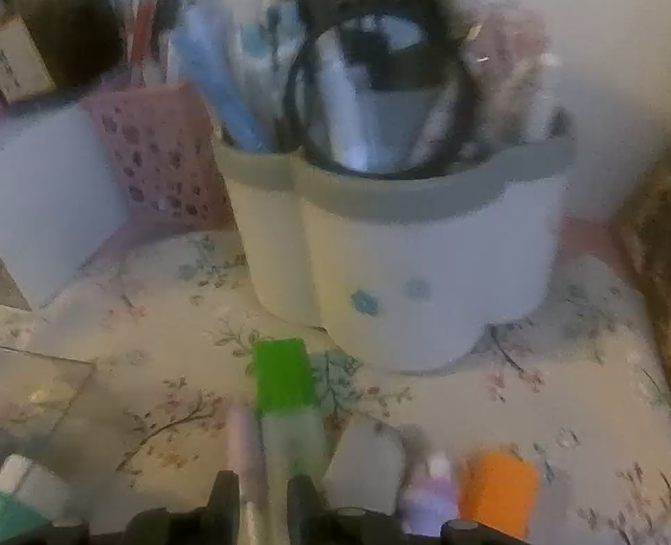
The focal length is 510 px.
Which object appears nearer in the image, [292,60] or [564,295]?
[292,60]

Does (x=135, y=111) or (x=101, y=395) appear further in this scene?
(x=135, y=111)

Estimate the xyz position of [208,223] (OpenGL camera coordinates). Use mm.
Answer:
(-77, 32, -313)

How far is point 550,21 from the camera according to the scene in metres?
0.232

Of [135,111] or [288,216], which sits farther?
[135,111]

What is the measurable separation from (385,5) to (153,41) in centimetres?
15.3

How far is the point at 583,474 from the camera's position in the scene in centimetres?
16.8

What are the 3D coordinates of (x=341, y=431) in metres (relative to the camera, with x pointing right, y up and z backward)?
(0.003, -0.061, -0.194)

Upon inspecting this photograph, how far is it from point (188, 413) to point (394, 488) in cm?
9.6

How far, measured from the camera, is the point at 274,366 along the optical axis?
0.686 ft

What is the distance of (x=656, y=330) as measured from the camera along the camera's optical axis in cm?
21.0

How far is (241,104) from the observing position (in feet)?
0.581

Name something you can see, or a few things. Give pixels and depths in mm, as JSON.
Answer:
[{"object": "orange highlighter", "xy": [498, 488], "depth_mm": 157}, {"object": "green marker", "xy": [285, 371], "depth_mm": 207}, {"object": "grey eraser", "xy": [362, 461], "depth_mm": 166}]

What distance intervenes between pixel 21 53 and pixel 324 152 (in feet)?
0.705

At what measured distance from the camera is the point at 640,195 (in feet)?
0.859

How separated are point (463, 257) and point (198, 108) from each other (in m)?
0.176

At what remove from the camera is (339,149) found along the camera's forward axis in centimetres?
17.2

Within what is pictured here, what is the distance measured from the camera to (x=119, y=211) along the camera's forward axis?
0.330 metres
